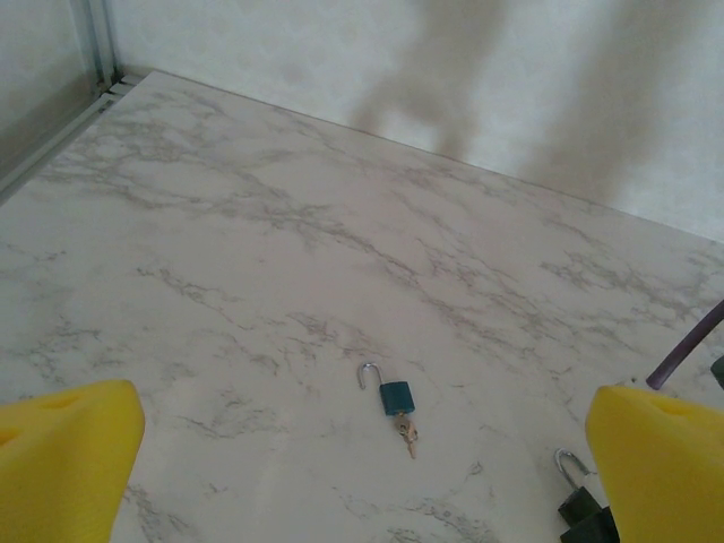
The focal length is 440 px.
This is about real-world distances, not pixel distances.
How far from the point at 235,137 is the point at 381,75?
0.20m

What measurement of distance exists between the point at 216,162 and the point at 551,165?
17.68 inches

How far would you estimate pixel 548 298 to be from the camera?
0.50 meters

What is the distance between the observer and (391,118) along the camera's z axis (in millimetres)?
606

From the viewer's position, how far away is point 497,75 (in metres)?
0.54

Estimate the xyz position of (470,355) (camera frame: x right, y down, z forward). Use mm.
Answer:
(104, 82, 420)

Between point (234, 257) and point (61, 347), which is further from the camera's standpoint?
point (234, 257)

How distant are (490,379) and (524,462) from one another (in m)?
0.07

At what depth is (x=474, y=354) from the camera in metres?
0.42

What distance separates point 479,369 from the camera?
1.352 feet

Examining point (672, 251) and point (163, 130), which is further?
point (672, 251)

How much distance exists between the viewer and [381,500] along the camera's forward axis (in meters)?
0.32

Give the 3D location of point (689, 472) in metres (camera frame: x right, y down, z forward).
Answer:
(0.050, 0.031, 0.067)

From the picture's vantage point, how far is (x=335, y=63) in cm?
56.3

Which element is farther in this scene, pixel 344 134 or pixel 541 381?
pixel 344 134

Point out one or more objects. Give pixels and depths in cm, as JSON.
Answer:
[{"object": "black padlock", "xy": [580, 498], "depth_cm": 34.0}, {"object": "blue padlock", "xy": [396, 397], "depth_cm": 36.3}]

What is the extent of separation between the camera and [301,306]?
0.41 metres

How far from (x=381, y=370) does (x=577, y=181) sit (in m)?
0.44
